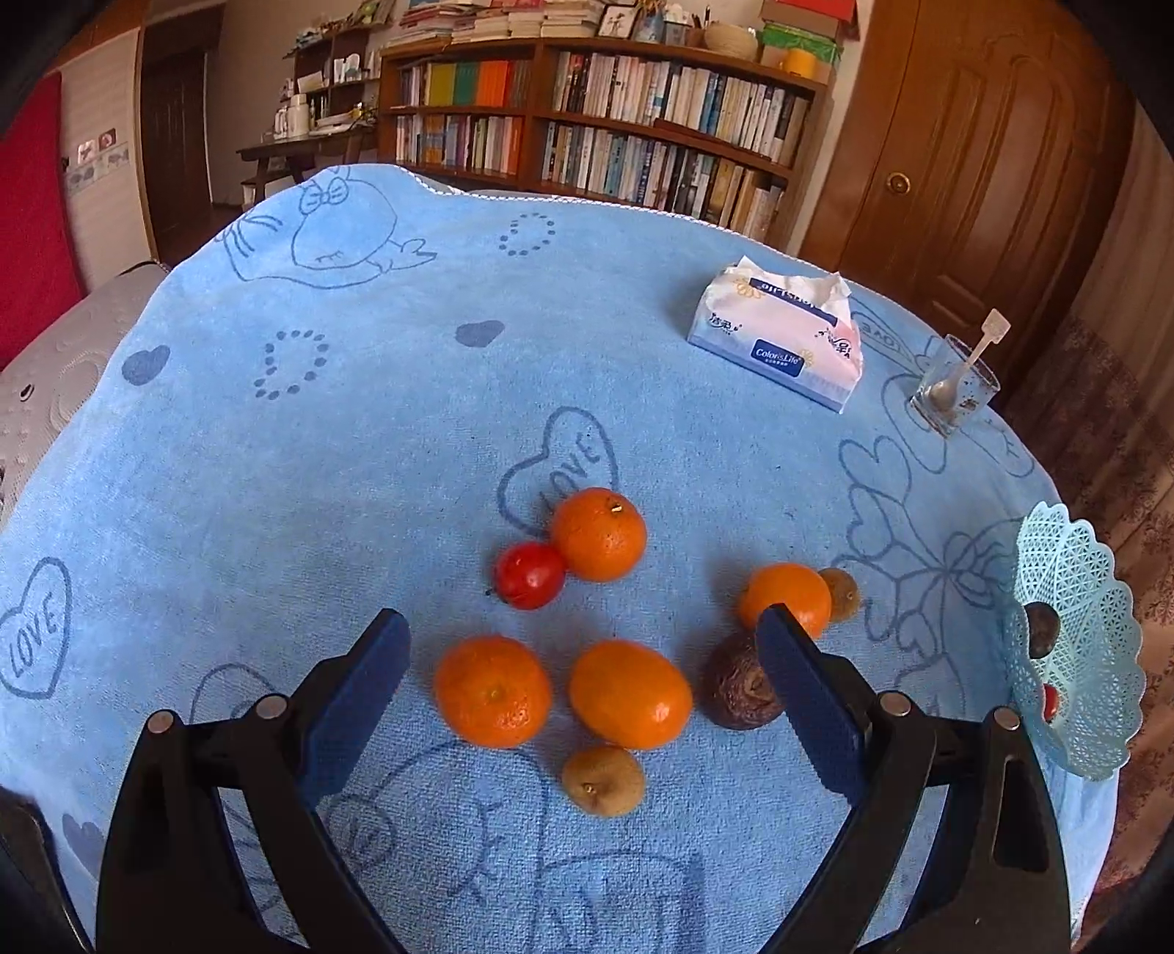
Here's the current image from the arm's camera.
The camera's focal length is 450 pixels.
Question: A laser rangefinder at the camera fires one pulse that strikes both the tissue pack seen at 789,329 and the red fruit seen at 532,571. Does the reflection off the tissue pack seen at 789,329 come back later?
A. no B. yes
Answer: B. yes

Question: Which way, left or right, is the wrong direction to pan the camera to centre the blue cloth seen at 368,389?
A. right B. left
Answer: A. right

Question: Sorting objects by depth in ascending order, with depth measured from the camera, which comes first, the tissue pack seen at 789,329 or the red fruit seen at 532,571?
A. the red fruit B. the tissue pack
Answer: A. the red fruit

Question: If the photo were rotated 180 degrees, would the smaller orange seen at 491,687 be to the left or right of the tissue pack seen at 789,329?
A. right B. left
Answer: A. right

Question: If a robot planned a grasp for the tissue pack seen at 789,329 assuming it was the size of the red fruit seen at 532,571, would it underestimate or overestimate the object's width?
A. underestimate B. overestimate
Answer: A. underestimate

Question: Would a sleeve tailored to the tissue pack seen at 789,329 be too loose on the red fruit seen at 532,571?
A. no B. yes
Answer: B. yes

